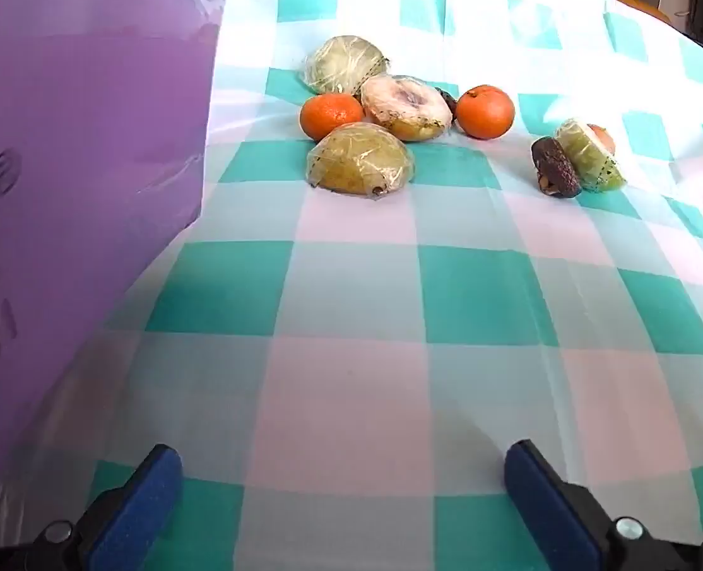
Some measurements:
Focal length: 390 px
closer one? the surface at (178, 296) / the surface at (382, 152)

The surface at (178, 296).

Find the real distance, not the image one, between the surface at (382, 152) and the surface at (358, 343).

Approx. 11.4 centimeters.

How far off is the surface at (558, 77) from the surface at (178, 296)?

Approx. 38.3 centimeters.

